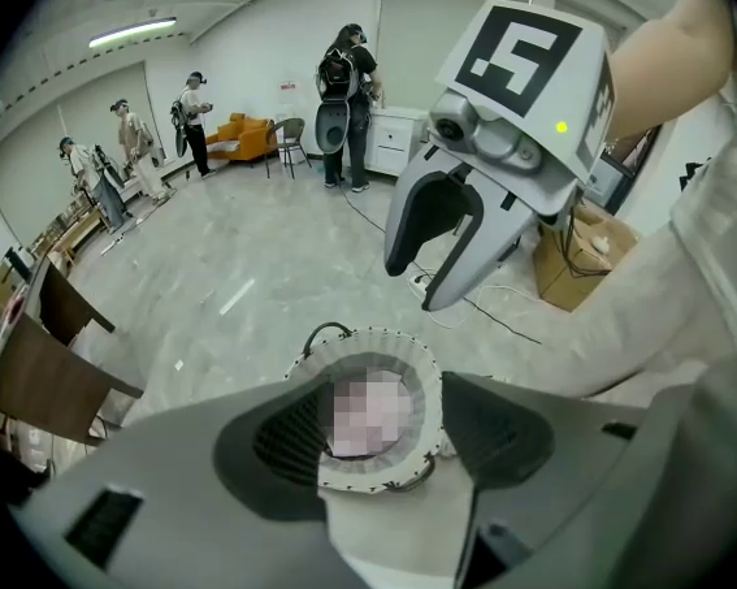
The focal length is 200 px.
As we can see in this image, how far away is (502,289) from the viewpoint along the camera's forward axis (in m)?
1.145

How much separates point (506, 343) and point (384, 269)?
33.41 inches

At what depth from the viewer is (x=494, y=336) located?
3.115ft

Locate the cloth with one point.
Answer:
(365, 411)

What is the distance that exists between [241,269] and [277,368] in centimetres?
77.3

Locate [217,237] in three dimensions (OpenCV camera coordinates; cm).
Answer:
(-131.8, -47.4, 145.2)

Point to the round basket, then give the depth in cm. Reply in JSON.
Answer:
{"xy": [363, 337], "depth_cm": 56.0}

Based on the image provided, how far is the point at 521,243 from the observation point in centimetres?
145.8

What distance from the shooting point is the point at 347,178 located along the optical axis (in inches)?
82.08

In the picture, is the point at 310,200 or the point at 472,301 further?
the point at 310,200

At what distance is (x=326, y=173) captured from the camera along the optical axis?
1.865 metres

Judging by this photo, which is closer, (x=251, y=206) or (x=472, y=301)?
(x=472, y=301)

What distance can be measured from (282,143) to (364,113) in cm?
128.6

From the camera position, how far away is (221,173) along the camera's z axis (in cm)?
242.9

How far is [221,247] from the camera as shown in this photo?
4.503 feet

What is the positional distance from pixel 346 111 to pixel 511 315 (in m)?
2.137

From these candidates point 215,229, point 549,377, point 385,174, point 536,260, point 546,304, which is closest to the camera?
point 549,377

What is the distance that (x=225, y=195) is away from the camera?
1.930 meters

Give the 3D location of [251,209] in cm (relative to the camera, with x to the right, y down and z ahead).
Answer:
(-117.0, -81.5, 170.3)
